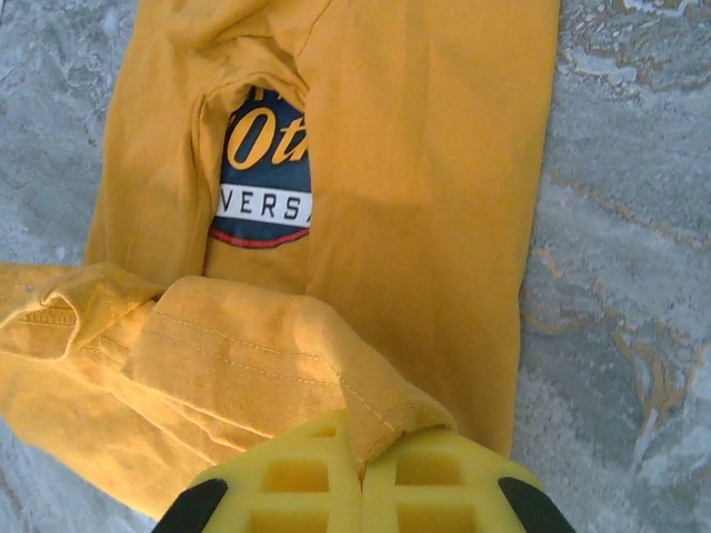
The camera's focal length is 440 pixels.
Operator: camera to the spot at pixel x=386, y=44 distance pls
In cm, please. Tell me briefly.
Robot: It's roughly 19.0cm from the lens.
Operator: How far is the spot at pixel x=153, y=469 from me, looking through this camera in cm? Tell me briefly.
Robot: Estimated at 18.3cm.
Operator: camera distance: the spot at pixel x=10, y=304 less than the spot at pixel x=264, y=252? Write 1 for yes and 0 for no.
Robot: 1
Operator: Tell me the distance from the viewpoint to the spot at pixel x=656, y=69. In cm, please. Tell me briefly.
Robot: About 15.5cm.
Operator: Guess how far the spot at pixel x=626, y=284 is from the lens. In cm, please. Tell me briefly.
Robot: Maybe 15.2cm.
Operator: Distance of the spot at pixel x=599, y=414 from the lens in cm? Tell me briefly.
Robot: It's 15.0cm away.
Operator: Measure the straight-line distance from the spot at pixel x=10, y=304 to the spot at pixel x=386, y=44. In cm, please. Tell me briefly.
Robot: Best guess: 19.0cm.
